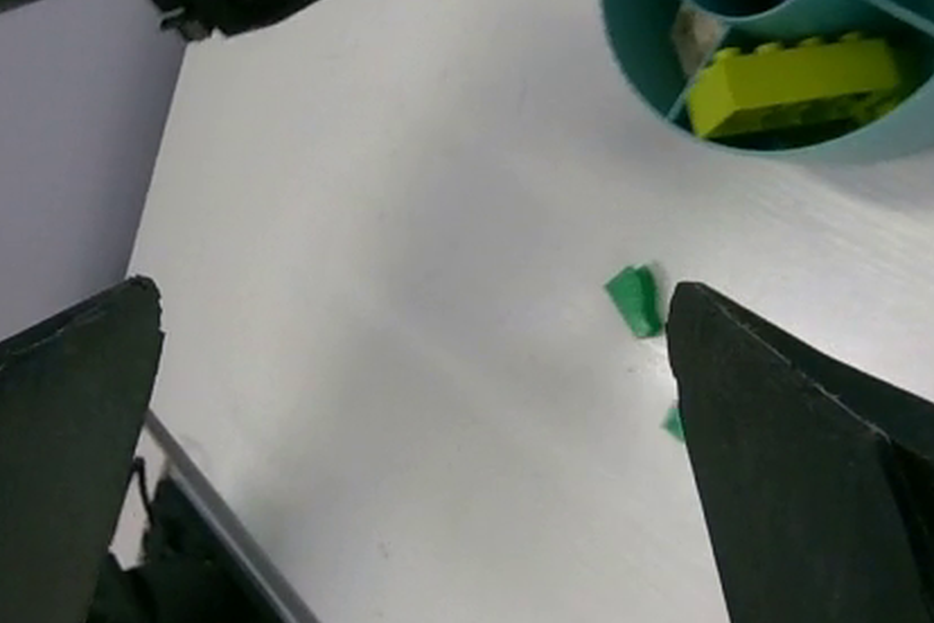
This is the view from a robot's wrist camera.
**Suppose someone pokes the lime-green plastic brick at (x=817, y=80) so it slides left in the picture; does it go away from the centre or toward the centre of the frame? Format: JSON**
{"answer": "toward the centre"}

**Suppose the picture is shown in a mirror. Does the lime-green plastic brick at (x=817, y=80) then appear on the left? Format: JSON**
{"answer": "yes"}

